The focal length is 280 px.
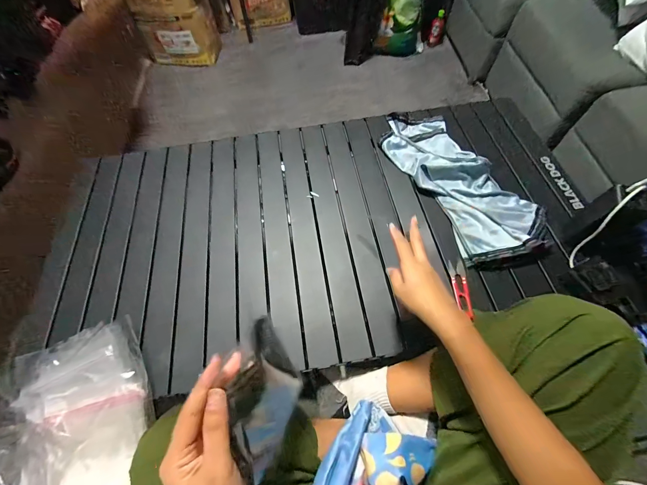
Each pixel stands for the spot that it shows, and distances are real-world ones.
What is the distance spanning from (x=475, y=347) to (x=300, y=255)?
0.35 m

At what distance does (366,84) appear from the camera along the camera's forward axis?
165.5 cm

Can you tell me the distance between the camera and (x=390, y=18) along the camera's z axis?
56.31 inches

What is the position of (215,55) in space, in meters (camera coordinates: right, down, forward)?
(-0.635, -1.102, 1.661)

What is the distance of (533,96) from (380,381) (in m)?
1.25

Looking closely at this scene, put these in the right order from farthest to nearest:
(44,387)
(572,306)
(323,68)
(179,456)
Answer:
(323,68) > (44,387) > (572,306) > (179,456)

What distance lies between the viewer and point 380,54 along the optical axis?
1.56 meters

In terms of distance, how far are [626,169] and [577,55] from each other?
0.44 meters

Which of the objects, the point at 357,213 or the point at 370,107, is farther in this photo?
the point at 370,107

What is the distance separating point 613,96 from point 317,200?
0.90 m

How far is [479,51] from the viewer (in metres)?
1.35

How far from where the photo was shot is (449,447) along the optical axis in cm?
40.9

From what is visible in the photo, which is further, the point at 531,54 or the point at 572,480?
the point at 531,54

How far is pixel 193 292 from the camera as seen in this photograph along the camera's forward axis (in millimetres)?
544

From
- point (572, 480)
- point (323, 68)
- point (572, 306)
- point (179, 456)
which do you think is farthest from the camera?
point (323, 68)

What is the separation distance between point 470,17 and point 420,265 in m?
1.58

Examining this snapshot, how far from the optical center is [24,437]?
0.44 m

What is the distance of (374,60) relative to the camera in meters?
1.60

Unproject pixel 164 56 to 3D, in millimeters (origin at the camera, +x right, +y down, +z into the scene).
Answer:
(-923, -1083, 1635)

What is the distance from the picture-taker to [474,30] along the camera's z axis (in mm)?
1353

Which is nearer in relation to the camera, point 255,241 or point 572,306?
point 572,306

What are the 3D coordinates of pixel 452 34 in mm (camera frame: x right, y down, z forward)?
(680, -1100, 1485)

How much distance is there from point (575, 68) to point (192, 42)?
1.73 meters
